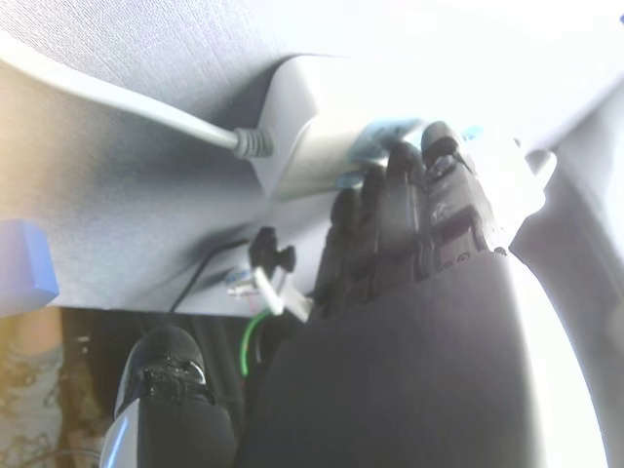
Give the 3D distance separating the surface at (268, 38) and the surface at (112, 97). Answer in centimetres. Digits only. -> 5.7
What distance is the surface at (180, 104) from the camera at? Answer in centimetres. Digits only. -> 12.6
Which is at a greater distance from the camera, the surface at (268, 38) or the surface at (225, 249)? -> surface at (225, 249)
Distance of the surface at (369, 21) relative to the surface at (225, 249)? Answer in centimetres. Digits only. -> 21.3
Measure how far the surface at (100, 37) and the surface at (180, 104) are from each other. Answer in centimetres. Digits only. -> 3.6
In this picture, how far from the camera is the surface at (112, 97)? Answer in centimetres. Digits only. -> 9.6
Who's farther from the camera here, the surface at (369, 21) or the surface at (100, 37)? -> surface at (369, 21)
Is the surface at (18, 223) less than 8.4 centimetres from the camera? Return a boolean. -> False
